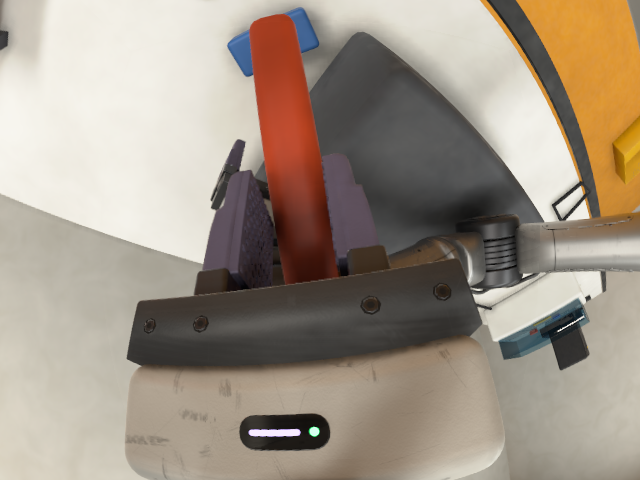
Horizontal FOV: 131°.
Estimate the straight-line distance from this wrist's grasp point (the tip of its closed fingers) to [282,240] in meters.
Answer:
0.024

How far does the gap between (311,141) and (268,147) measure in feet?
0.072

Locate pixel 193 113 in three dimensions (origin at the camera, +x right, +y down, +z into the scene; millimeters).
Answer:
(-244, -244, 465)

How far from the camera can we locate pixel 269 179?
138 millimetres

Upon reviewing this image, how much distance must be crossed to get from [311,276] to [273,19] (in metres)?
0.152

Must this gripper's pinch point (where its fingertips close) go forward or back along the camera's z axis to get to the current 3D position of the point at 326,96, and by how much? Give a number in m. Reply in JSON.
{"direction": "forward", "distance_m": 0.232}

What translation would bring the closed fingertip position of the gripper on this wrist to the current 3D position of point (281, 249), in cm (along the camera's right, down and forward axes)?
(-0.7, 2.6, 0.9)

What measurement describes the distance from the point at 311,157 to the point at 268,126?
2.8 cm

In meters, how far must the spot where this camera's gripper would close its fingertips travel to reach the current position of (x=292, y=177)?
0.010

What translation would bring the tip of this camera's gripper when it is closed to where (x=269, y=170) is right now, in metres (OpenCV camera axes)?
(-0.014, -0.013, 0.007)

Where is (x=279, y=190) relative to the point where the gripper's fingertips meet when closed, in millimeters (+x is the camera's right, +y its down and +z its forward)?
(-8, -2, 5)

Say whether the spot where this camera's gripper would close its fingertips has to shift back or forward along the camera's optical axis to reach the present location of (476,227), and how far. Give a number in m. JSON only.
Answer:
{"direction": "forward", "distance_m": 0.193}

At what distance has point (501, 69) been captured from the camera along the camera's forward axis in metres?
0.408

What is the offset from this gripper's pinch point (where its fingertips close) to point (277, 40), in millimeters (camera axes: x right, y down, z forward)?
(-13, -93, 2)

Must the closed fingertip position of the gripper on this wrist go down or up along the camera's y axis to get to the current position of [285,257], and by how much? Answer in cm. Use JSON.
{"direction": "down", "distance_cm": 3.0}

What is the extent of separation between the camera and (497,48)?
37.3cm

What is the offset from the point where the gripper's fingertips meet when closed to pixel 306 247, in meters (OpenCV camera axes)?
(0.005, 0.025, 0.005)

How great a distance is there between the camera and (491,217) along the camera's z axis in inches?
12.76

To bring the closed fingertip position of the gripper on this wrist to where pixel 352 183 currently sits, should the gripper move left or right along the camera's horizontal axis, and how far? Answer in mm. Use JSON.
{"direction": "right", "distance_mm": 23}

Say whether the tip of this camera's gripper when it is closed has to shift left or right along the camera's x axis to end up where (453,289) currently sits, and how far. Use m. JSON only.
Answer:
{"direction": "right", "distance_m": 0.044}
